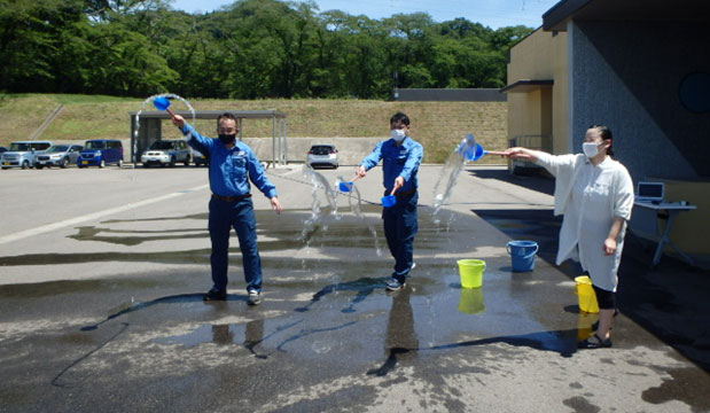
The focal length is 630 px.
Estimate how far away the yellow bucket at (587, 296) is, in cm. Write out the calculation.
Endpoints: (581, 275), (590, 313)
Actual size ≈ 39.4 cm
Apparent size = √((590 - 581)² + (313 - 275)²) = 39 px
Depth = focal length · actual size / apparent size = 630 · 39.4 / 39 = 636.5 cm
